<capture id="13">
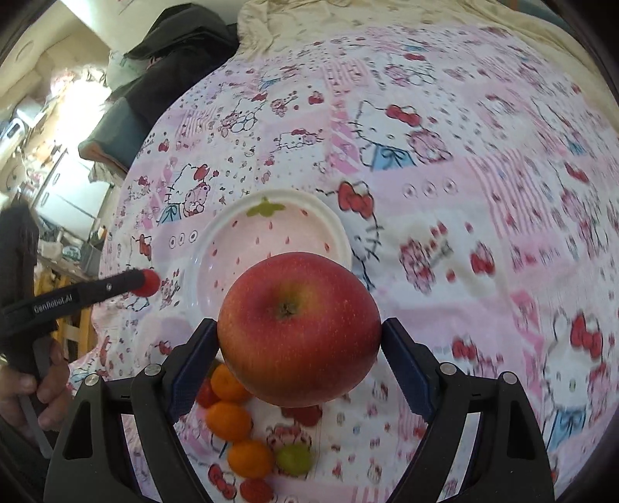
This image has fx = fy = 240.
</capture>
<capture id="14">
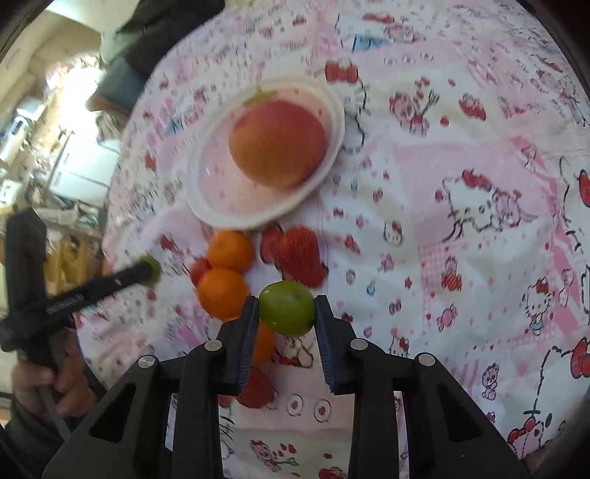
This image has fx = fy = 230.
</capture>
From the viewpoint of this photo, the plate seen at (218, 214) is 22.7 centimeters away.
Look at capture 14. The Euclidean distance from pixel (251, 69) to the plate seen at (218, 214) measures 24.6 centimeters.
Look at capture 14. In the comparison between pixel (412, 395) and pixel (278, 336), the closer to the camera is pixel (412, 395).
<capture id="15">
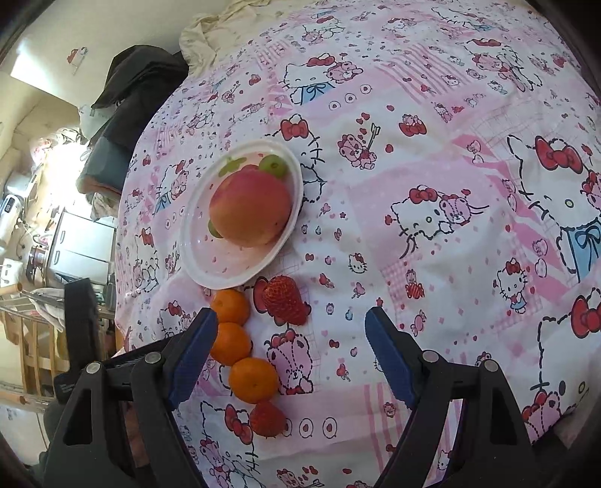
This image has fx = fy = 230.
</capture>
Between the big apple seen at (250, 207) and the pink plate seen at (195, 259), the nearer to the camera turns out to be the big apple.
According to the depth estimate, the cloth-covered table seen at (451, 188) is 14.6 centimeters from the camera.
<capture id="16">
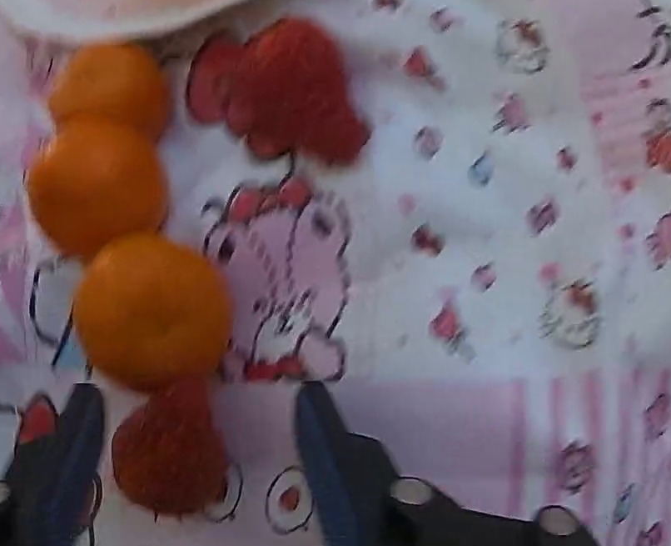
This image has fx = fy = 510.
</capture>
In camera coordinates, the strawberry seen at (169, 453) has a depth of 11.5 centimeters.
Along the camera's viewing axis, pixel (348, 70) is 15.8 centimeters out.
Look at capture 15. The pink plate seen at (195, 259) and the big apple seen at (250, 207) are 13.6 centimeters apart.
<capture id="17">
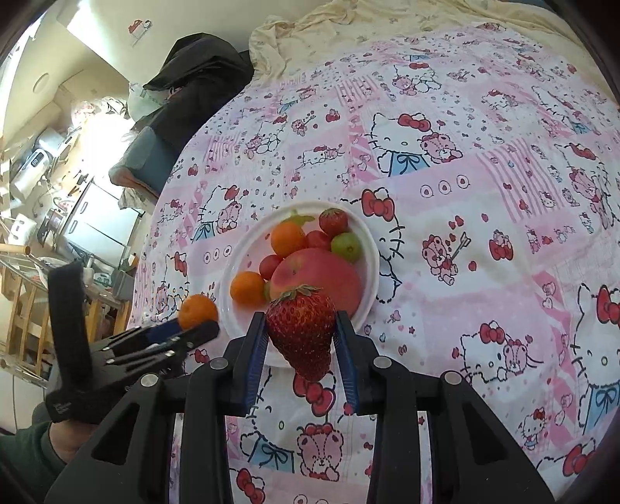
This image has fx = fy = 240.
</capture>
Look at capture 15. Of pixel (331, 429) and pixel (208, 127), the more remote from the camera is pixel (208, 127).
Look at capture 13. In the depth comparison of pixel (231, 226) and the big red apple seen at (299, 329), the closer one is the big red apple seen at (299, 329).
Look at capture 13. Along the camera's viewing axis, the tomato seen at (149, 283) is 19.2 centimeters out.
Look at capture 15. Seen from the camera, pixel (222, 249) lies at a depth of 29.4 centimeters.
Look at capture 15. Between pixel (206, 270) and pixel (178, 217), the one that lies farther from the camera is pixel (178, 217).
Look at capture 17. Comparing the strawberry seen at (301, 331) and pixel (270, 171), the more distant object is pixel (270, 171).
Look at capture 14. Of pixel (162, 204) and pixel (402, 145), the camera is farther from pixel (162, 204).
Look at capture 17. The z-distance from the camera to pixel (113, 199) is 201.4 centimeters.
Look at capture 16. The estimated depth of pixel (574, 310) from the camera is 12.6 centimeters.
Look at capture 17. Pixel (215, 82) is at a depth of 81.9 centimeters.
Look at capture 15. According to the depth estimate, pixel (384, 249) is 16.8 centimeters from the camera.
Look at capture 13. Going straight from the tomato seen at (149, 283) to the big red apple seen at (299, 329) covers 17.3 centimeters.
